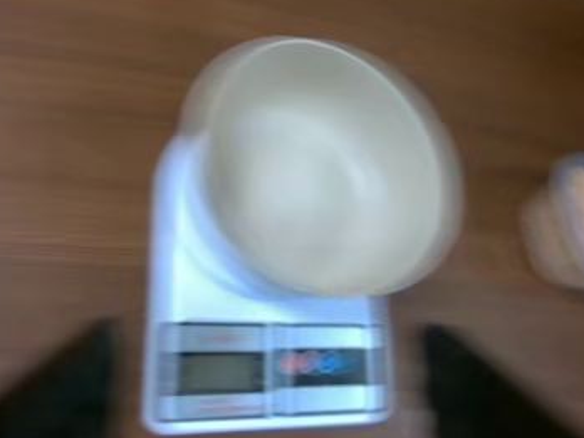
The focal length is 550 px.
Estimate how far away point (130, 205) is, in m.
0.373
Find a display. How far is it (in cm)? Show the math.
Location: (215, 373)
Opposite edges: (180, 373), (262, 373)
Span in pixels = 262 - 180 = 82 px
True span ≈ 5.1 cm
Depth = focal length * true span / span in pixels = 550 * 5.1 / 82 = 34.2 cm
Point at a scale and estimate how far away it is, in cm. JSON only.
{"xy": [267, 356], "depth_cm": 34.2}
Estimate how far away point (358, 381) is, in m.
0.358
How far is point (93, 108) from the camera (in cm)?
39.5
